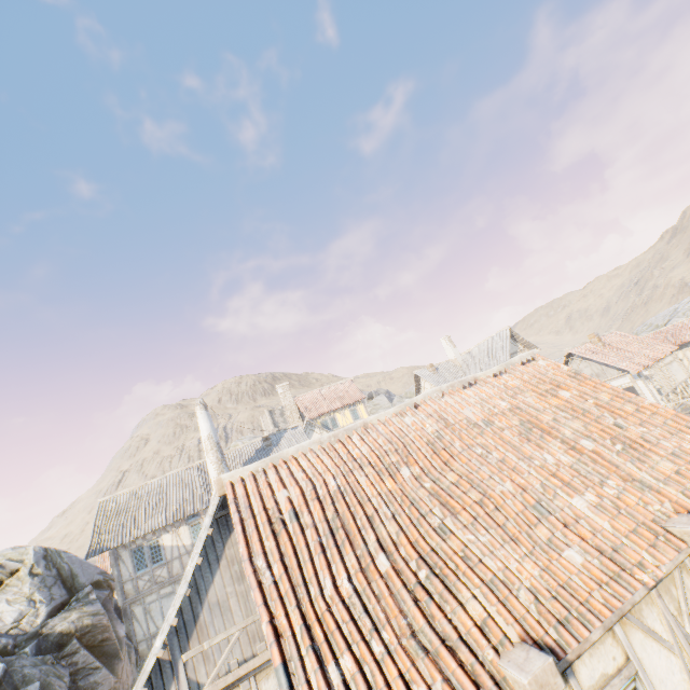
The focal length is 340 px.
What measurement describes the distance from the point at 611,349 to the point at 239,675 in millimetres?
29162

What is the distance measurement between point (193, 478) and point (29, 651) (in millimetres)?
10734

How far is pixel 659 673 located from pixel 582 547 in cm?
122

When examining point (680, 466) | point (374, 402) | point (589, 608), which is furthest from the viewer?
point (374, 402)

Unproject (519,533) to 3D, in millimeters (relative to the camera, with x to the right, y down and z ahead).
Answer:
(2312, 2499, 4582)

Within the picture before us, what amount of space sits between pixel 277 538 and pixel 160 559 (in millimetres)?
19551

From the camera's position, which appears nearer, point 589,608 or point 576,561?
point 589,608

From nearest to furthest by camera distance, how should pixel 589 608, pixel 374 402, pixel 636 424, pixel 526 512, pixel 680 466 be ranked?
pixel 589 608 < pixel 526 512 < pixel 680 466 < pixel 636 424 < pixel 374 402

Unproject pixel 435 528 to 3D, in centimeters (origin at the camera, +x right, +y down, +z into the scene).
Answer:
(126, 257, 482)

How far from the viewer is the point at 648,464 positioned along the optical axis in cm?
539

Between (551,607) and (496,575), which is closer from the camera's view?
(551,607)

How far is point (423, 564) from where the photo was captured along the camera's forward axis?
14.3ft

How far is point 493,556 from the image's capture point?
434 centimetres

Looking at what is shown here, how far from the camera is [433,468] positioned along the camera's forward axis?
572 cm

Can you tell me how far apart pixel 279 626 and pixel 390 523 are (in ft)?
6.07

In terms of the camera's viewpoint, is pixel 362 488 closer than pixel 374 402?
Yes

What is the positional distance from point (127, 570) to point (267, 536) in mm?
20012

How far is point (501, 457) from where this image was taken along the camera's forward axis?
19.2 feet

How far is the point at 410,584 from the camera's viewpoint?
4.22 m

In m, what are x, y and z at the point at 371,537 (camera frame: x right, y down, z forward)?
(0.36, 2.65, 4.76)

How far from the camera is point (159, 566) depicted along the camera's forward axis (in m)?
19.2

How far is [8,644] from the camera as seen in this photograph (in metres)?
12.3

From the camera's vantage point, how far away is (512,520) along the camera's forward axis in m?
4.82
